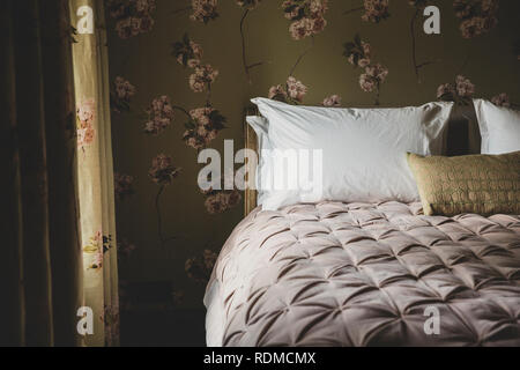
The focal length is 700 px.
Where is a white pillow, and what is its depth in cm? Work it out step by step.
Position in the image: (347, 152)
Opposite edges: (264, 163), (444, 140)
Apparent span = √((444 - 264)² + (163 - 140)²) = 181 px
Real span ≈ 68.0 cm
Distance = focal length × real span / apparent span = 700 × 68.0 / 181 = 263.0 cm
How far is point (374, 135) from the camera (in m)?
2.644
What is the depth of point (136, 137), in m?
2.940
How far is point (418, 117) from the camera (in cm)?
273.7
